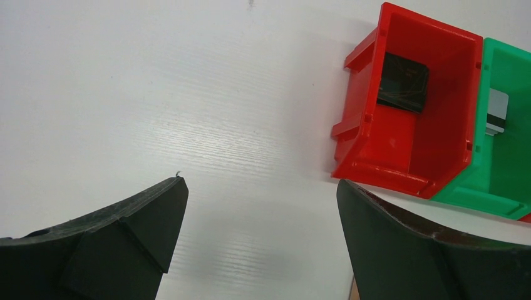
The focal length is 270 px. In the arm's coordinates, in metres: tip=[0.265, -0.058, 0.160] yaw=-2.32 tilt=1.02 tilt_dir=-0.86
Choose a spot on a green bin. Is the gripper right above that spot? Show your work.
Green bin: pixel (496, 198)
Going straight down, the gripper lands at: (241, 185)
Offset right in the picture ~ 0.286 m
Offset up in the picture ~ -0.015 m
Picture right, in the arm's axes = (cos(yaw), sin(yaw)) = (cos(-2.32), sin(-2.32)) = (-0.681, -0.732)
Picture up, in the arm's axes = (-sin(yaw), cos(yaw)) = (0.732, -0.681)
Move = offset right * picture right + offset up * picture up = 0.286 * (-0.681, -0.732) + (-0.015) * (0.732, -0.681) = (-0.206, -0.199) m
New position = tip + move = (0.265, -0.058) + (-0.206, -0.199) = (0.059, -0.257) m
Length of the move = sqrt((-0.206)**2 + (-0.199)**2) = 0.286 m
Lined up (within 0.02 m)? 0.286 >= 0.02, so no
